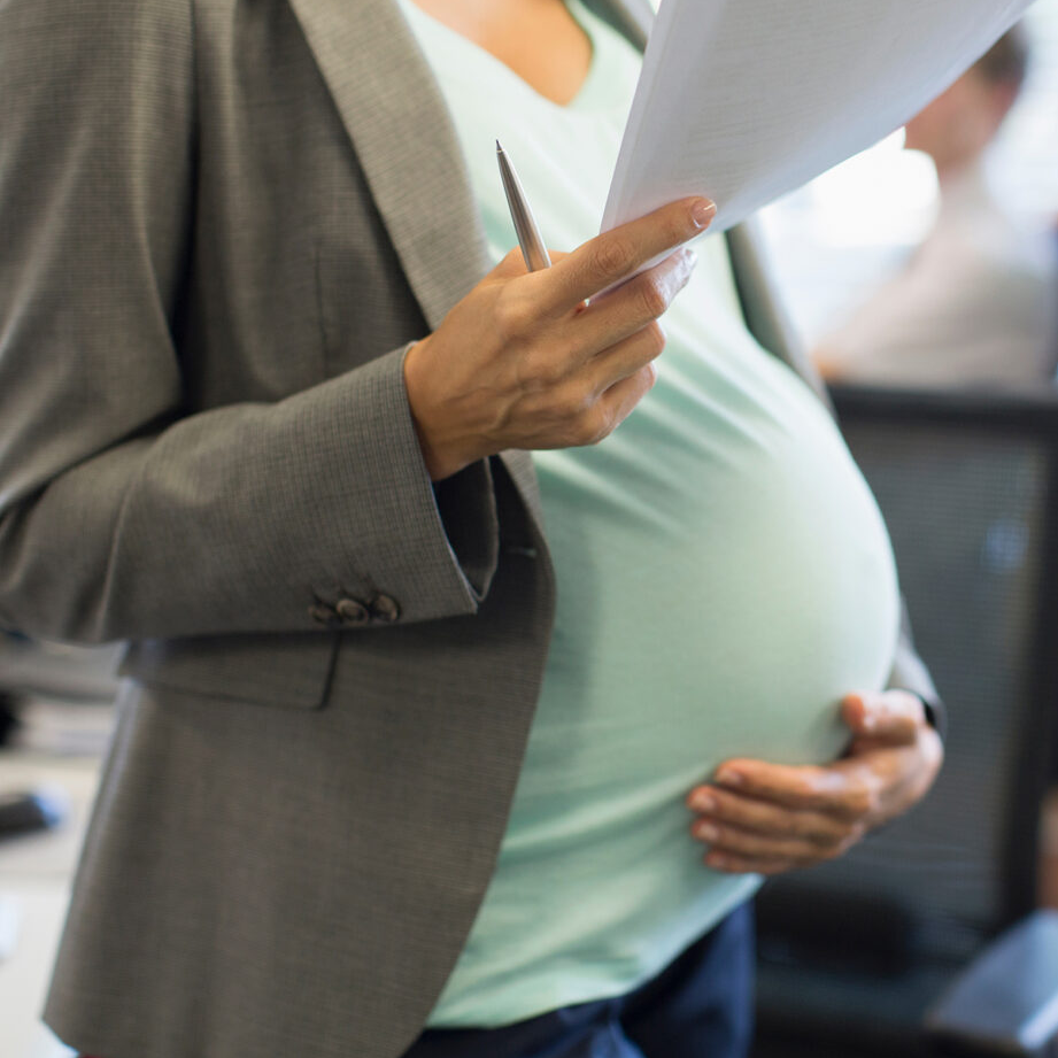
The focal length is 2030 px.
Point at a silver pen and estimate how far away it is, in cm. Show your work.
Pixel: (522, 216)
Opposite edges: (495, 141), (540, 269)
Span in the image = sqrt((540 - 495)^2 + (269 - 141)^2) = 136 px
Physical span ≈ 6.3 cm
Depth = focal length * physical span / span in the image = 2030 * 6.3 / 136 = 94.0 cm
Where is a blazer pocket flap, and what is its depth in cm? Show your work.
Pixel: (240, 667)
Opposite edges: (120, 662), (331, 671)
Span in the image = sqrt((331 - 120)^2 + (671 - 662)^2) = 211 px
Physical span ≈ 11.6 cm
Depth = focal length * physical span / span in the image = 2030 * 11.6 / 211 = 111.6 cm
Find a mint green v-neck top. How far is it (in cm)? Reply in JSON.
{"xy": [656, 586], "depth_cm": 117.7}
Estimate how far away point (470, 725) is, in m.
1.094
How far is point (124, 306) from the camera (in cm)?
106.3
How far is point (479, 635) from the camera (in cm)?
110.1
